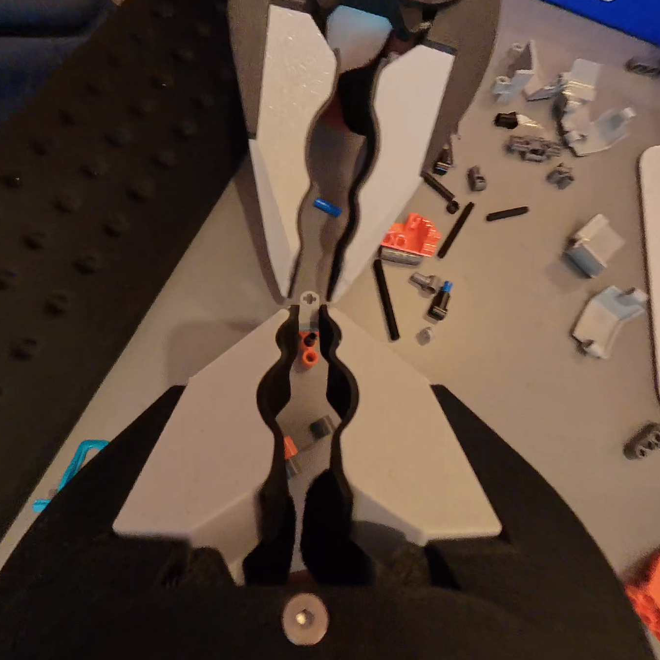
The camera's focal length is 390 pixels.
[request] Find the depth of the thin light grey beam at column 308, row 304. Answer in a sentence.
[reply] It's roughly 150 mm from the lens.
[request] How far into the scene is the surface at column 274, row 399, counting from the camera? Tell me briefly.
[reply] Around 100 mm.
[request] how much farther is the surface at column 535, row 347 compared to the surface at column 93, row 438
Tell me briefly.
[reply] About 72 mm further away.
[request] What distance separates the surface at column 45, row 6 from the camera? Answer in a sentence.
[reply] The depth is 200 mm.
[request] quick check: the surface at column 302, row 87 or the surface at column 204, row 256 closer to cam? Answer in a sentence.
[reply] The surface at column 302, row 87 is in front.
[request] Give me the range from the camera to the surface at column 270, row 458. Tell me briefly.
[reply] About 74 mm.
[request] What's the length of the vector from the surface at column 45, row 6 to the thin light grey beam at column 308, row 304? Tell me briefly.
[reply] ~213 mm
